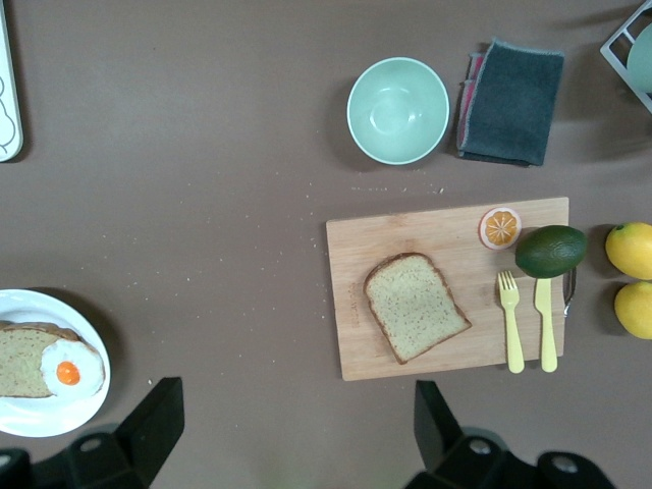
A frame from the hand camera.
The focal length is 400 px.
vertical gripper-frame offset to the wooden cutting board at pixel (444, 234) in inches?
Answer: 1.3 inches up
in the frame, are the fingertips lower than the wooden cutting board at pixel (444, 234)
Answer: yes
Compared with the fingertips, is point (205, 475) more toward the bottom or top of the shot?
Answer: bottom
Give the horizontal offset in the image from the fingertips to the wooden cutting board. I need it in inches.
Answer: 6.7 inches right
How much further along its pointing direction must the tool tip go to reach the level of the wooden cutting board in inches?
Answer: 14.7 inches
